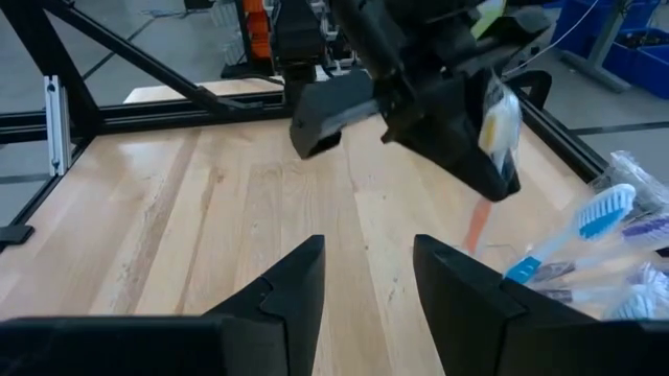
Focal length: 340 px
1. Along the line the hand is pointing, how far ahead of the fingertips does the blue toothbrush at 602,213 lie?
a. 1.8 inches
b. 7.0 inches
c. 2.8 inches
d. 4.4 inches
a
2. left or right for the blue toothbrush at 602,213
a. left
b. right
b
